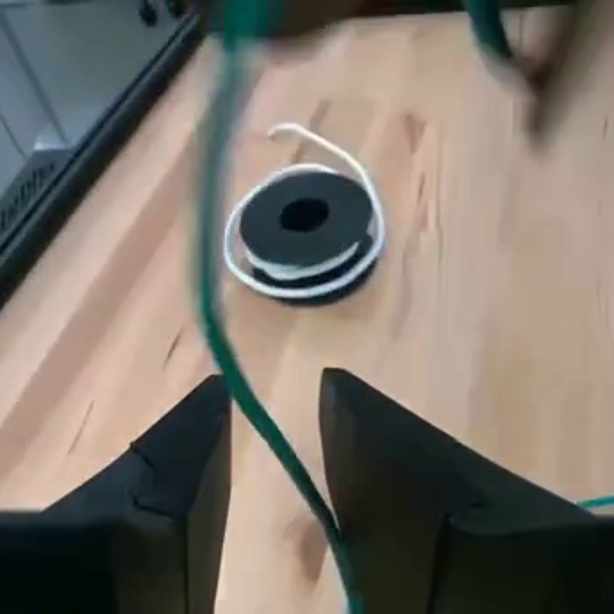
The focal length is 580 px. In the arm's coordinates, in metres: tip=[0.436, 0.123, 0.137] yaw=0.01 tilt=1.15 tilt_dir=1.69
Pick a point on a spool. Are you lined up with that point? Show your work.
Spool: at (306, 220)
Spot straight below the gripper: below the image
Gap right in the image ≈ 0.006 m
Gap up in the image ≈ 0.181 m
Image right, in the arm's axes = (cos(yaw), sin(yaw)) = (cos(0.01), sin(0.01)) = (1.000, 0.010)
Image up, in the arm's axes = (-sin(yaw), cos(yaw)) = (-0.010, 1.000)
Move = gap right × image right + gap up × image up = 0.006 × (1.000, 0.010) + 0.181 × (-0.010, 1.000) = (0.004, 0.181) m
Target = tip + move = (0.436, 0.123) + (0.004, 0.181) = (0.440, 0.304) m
Distance to move = √(0.004² + 0.181²) = 0.181 m
Lined up (within 0.02 m)? 0.181 ≥ 0.02, so no
